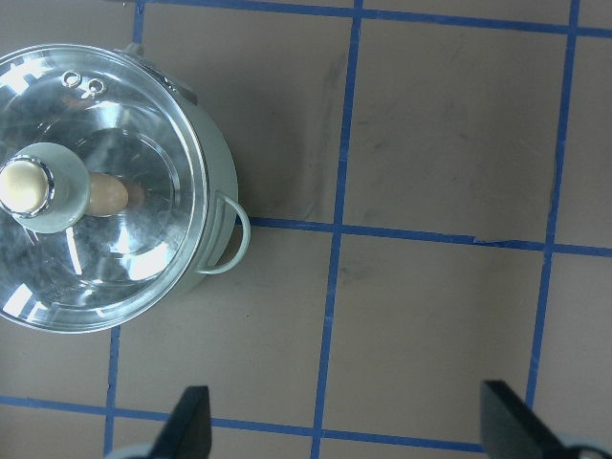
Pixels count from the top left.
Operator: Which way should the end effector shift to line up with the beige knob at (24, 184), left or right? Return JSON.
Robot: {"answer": "left"}
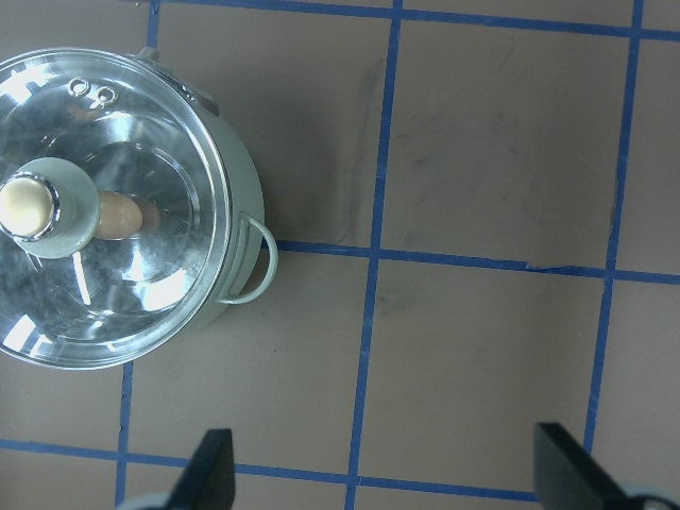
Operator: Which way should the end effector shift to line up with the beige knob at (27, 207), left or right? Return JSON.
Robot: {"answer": "left"}
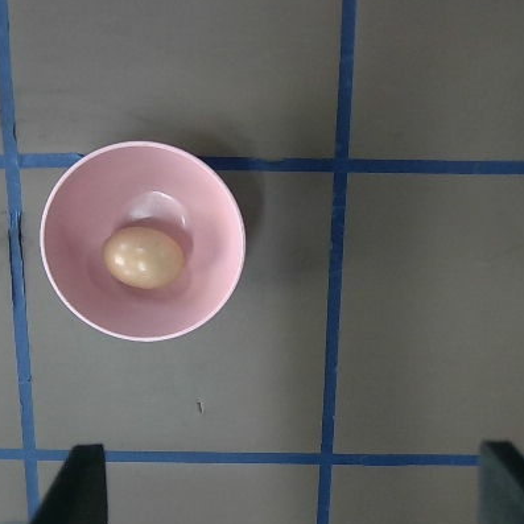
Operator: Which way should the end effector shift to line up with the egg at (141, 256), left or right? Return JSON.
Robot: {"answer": "left"}
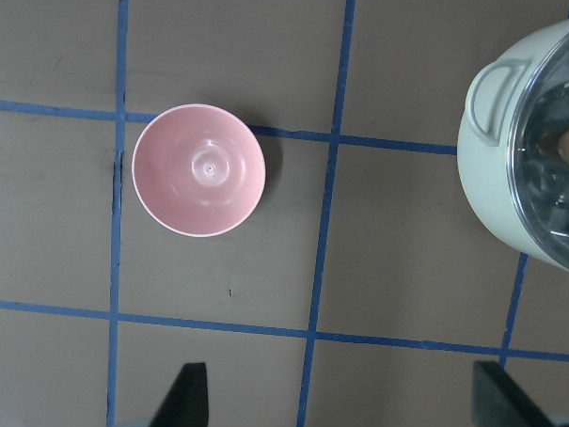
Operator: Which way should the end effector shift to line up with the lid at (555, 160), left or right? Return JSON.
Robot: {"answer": "right"}
